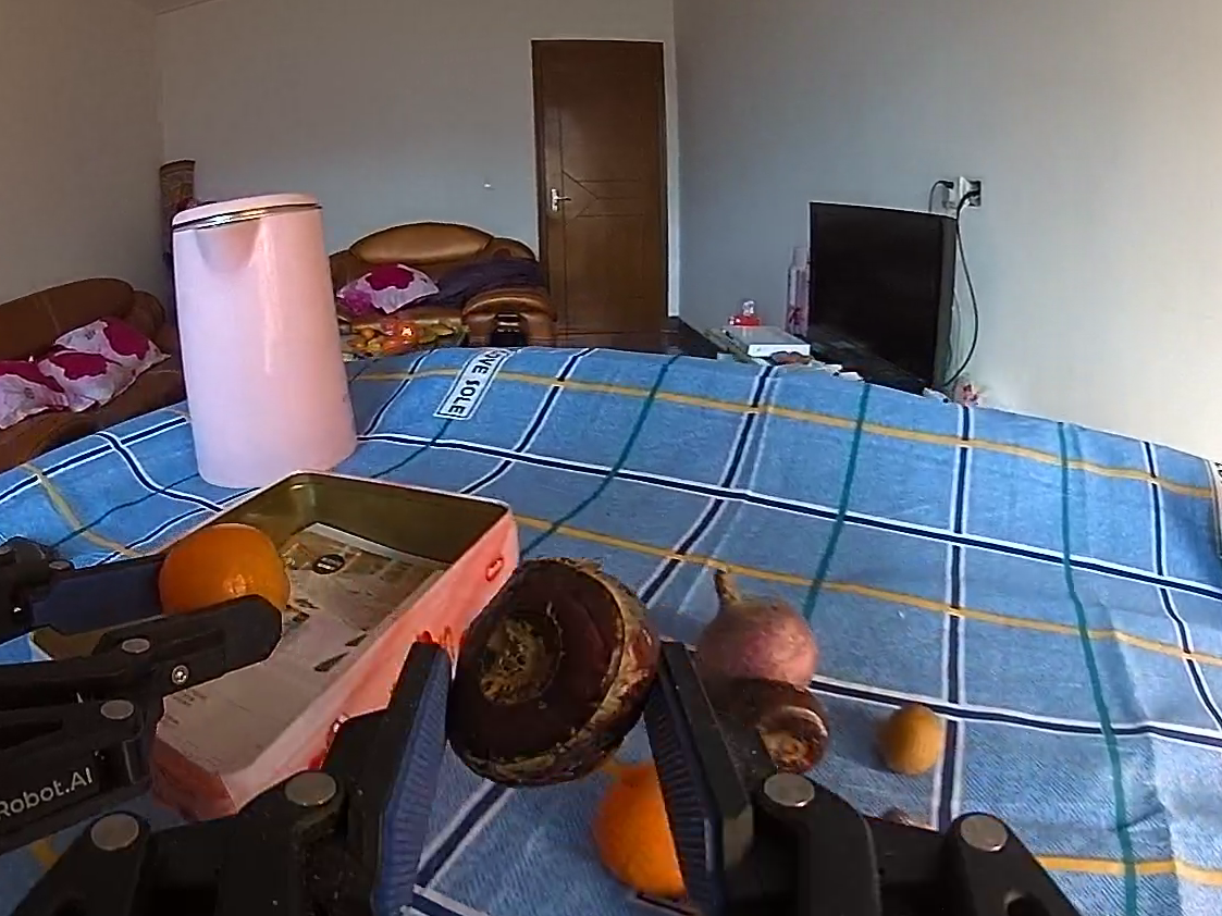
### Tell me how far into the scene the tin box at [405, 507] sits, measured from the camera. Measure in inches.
The tin box at [405, 507] lies at roughly 14 in from the camera.

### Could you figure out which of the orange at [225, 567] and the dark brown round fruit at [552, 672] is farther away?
Of the orange at [225, 567] and the dark brown round fruit at [552, 672], the one farther from the camera is the orange.

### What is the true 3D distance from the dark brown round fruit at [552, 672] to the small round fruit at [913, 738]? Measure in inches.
Going straight from the dark brown round fruit at [552, 672] to the small round fruit at [913, 738] covers 7 in.

